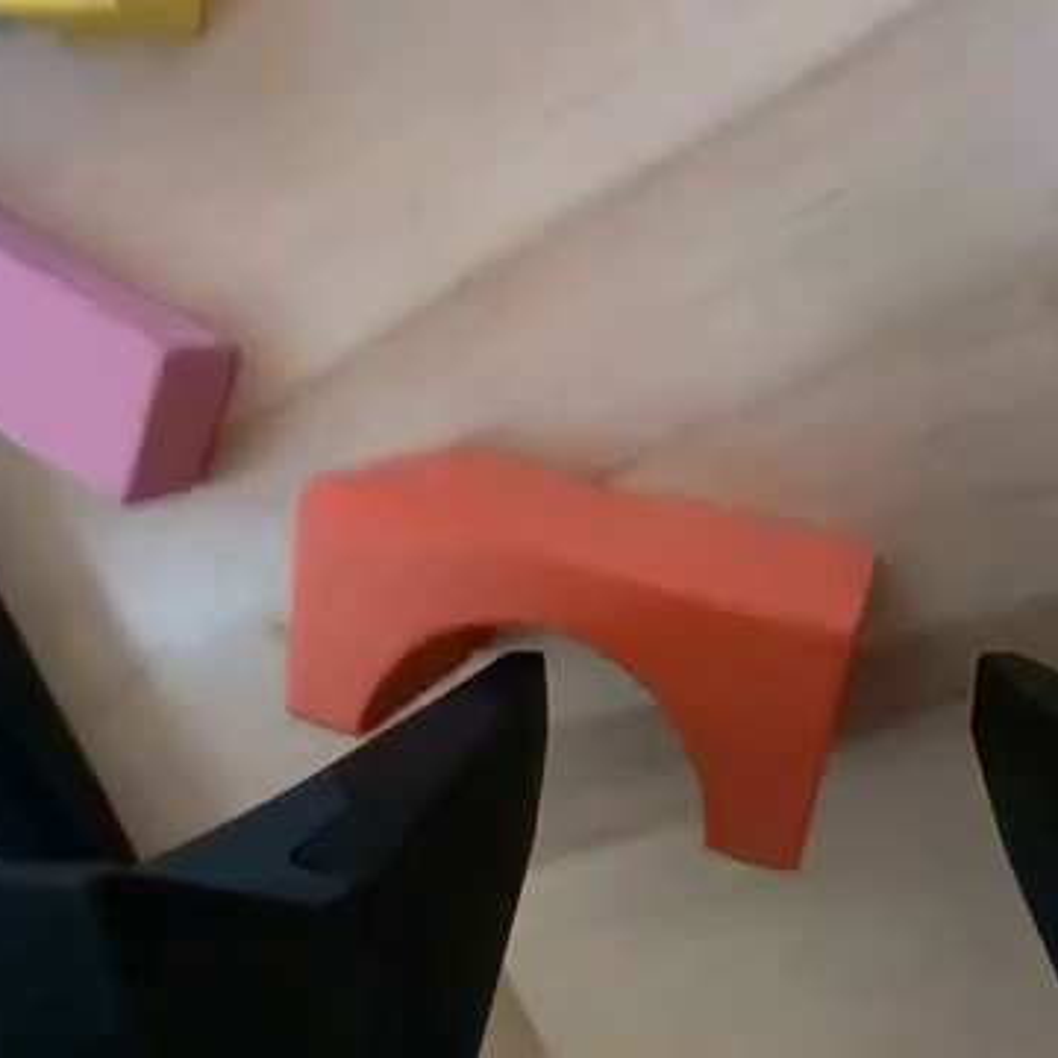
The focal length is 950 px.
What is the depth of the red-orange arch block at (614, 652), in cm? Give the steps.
Real span ≈ 6.3 cm
Endpoints: (294, 569), (840, 711)
Span in the image = √((840 - 294)² + (711 - 569)²) = 564 px
Distance = focal length × real span / span in the image = 950 × 6.3 / 564 = 10.6 cm
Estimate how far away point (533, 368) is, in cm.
12.3
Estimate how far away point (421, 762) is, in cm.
7.6
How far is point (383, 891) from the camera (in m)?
0.062
